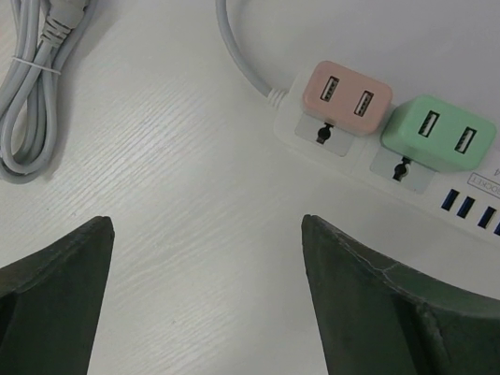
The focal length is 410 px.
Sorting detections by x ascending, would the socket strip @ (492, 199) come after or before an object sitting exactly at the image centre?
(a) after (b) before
(a)
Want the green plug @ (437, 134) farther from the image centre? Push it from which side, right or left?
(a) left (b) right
(a)
